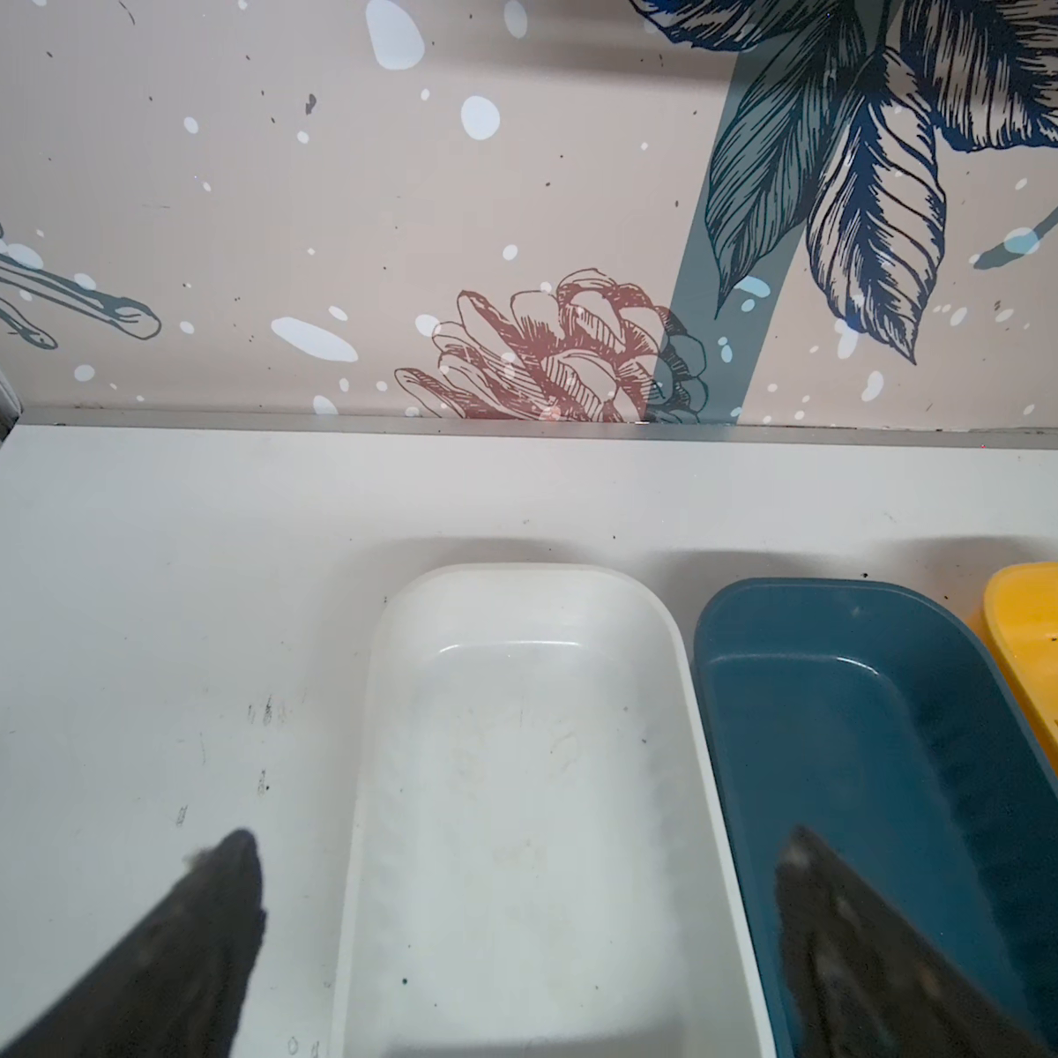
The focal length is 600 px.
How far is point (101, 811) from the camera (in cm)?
30.7
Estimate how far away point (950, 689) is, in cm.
33.9
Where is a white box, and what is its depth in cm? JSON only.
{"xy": [525, 695], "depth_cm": 35.6}
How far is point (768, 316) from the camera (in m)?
0.48
